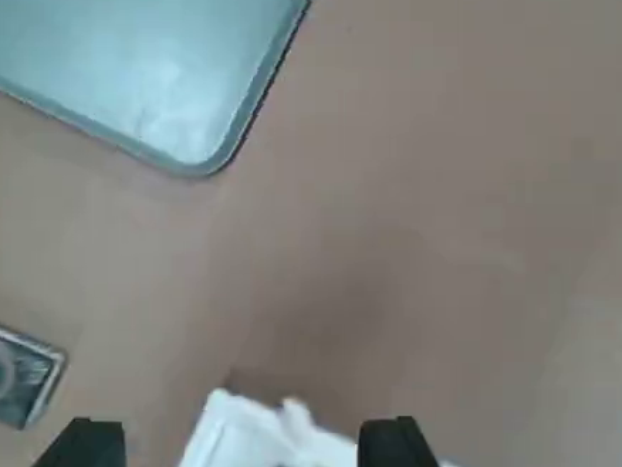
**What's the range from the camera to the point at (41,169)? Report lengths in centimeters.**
The point at (41,169) sits about 37.5 cm away.

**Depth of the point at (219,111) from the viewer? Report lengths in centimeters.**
It's 39.7 cm away.

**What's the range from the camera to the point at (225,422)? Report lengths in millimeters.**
I'd say 395 mm.

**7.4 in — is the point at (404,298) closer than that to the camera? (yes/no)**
No

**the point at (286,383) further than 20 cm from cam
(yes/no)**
Yes

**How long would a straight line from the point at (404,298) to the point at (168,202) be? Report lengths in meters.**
My estimate is 0.191 m.

